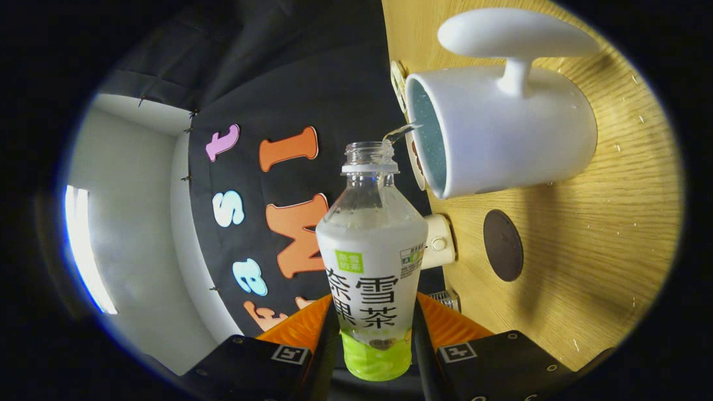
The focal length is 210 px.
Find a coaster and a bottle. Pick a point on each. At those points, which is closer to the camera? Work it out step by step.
Coaster: pixel (503, 245), depth ~ 20.5 cm
Bottle: pixel (372, 268), depth ~ 9.1 cm
Comparison: 9.1 < 20.5
Closer: bottle
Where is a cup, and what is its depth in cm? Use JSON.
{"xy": [505, 132], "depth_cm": 7.2}
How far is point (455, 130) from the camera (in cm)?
7.5
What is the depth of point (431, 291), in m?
0.706
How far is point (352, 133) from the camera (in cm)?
72.5
